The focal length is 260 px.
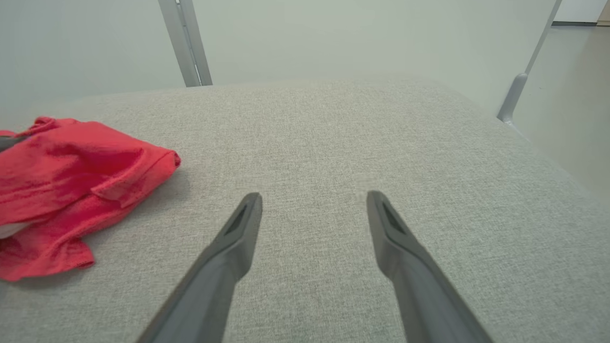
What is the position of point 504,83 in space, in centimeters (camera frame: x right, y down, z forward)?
(65.7, -29.0, 85.9)

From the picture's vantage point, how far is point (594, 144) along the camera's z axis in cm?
149.0

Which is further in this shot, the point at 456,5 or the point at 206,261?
the point at 456,5

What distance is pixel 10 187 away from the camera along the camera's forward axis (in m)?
0.15

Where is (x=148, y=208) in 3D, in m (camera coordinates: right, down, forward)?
(-0.126, 0.030, 0.209)

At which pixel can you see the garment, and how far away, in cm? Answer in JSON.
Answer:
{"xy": [59, 174], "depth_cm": 16.7}

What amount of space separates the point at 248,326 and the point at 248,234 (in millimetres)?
91

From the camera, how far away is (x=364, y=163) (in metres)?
0.26

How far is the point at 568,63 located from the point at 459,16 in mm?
2677

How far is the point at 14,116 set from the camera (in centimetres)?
34.2

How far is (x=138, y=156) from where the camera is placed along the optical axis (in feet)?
0.60

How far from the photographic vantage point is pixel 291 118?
0.32 metres

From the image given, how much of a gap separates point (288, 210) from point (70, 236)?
0.494 feet

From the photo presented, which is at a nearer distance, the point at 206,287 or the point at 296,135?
the point at 206,287

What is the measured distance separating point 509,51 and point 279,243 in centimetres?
97.4

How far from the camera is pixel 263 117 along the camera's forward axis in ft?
1.04

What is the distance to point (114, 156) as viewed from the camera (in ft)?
0.58

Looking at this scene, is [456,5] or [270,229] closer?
[270,229]
